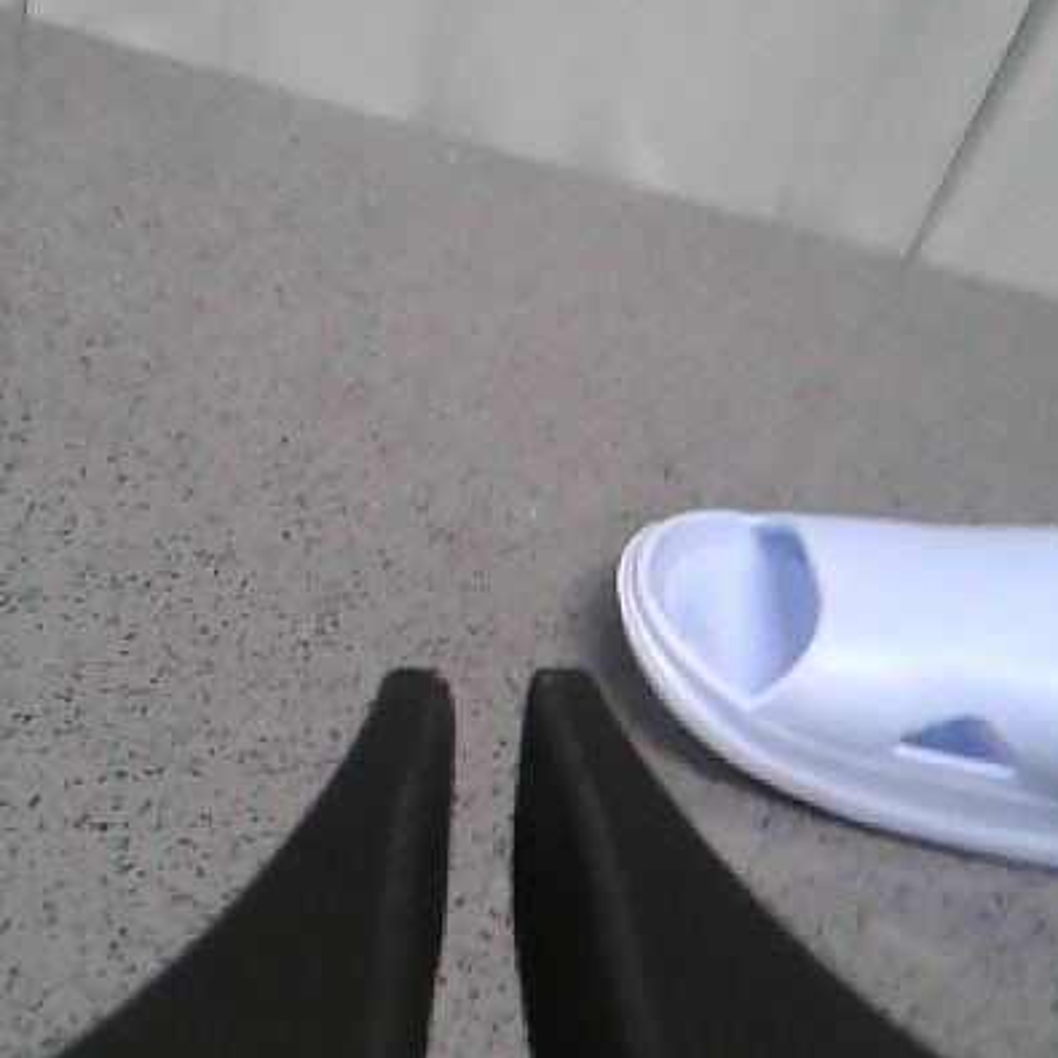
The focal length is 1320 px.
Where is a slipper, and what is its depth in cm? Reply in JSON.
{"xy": [936, 684], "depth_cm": 32.6}
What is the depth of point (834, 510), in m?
0.46
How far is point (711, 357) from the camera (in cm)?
52.5
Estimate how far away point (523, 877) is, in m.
0.10
